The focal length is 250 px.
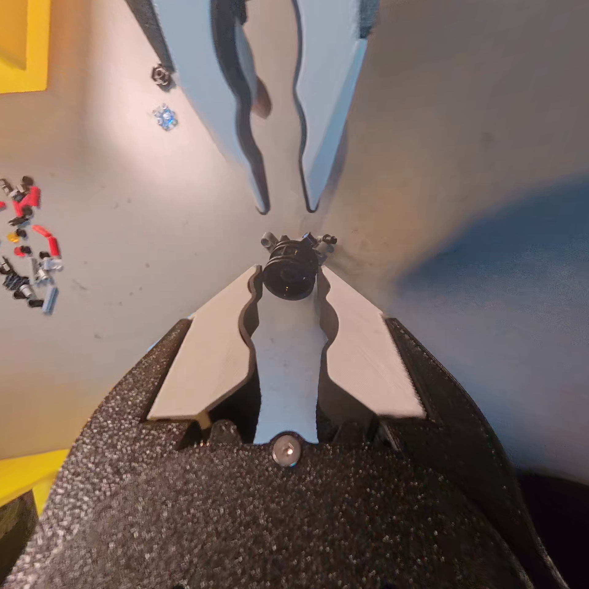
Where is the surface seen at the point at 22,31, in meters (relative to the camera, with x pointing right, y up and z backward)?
(-0.193, 0.186, -0.175)

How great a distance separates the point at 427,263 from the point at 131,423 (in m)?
0.168

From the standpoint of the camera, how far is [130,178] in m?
0.199

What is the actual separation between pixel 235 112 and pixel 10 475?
0.283m

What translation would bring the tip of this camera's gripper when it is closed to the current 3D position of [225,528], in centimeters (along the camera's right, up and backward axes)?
(-1.2, -5.4, 11.1)

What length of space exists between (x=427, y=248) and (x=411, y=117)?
8.4 cm

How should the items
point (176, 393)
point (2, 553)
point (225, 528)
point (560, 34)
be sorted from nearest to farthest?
point (225, 528)
point (176, 393)
point (560, 34)
point (2, 553)

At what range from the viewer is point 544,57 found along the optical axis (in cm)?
14.3

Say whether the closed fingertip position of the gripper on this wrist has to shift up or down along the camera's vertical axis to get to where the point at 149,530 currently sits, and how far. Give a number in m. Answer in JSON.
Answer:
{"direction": "down", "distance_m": 0.054}

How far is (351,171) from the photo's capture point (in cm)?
16.7

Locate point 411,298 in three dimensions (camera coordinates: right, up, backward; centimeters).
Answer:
(7.7, -0.3, -16.2)

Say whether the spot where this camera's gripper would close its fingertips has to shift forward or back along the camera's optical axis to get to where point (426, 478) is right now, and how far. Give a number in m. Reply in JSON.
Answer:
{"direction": "back", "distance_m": 0.104}

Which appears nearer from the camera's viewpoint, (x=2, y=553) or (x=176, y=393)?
(x=176, y=393)

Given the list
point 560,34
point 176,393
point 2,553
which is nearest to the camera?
point 176,393

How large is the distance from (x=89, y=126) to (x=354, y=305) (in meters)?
0.263

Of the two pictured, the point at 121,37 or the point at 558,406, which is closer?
the point at 558,406

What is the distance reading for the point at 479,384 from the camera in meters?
0.156

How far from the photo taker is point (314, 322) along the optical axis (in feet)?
0.574

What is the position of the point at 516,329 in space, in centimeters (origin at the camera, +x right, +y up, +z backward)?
(13.6, -2.1, -15.1)

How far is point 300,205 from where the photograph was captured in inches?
6.86

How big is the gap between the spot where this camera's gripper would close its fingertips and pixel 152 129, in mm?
166

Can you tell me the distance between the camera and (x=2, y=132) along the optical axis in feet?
0.728

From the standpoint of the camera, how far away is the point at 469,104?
0.152 meters

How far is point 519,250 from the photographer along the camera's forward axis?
0.149 m

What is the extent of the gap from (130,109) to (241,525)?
0.272 metres

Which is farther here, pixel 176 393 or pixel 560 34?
pixel 560 34

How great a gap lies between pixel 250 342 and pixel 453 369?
5.50 inches
